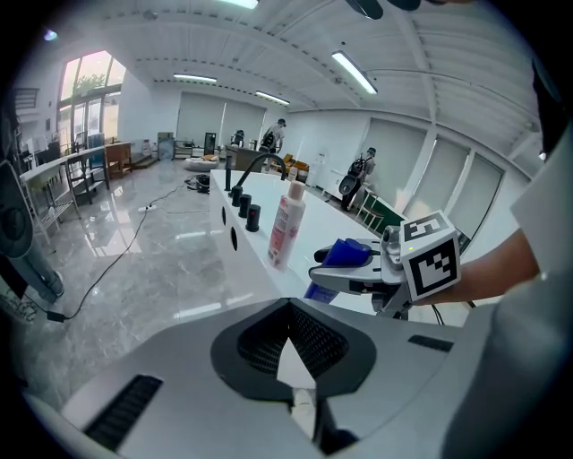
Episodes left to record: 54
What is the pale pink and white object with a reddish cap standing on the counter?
It is a bottle.
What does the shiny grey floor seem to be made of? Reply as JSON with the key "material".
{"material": "polished stone or tile"}
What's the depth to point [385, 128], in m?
2.50 meters
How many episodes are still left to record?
There are 54 episodes left to record.
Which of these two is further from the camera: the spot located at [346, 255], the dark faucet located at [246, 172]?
The dark faucet
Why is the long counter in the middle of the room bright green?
It isn't green; it's white.
